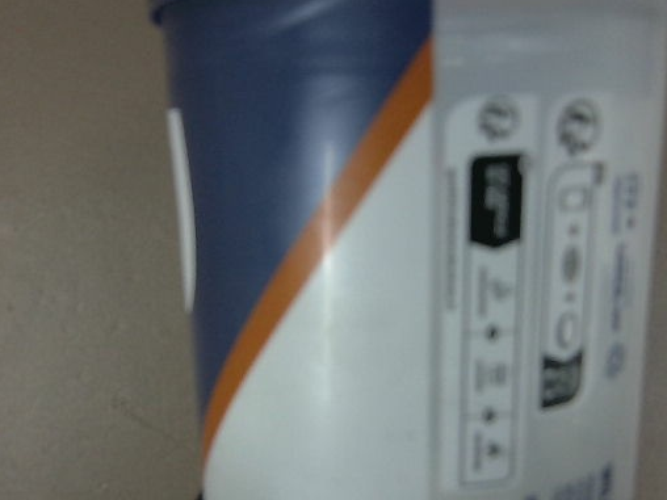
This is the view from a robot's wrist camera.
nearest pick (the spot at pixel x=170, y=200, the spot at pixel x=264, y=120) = The spot at pixel x=264, y=120
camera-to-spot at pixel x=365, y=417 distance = 3.2in
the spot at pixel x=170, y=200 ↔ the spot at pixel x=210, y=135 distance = 2.7in
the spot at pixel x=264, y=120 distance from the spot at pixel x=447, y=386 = 1.7in
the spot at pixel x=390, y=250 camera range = 3.0in
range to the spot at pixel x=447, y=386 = 3.2in
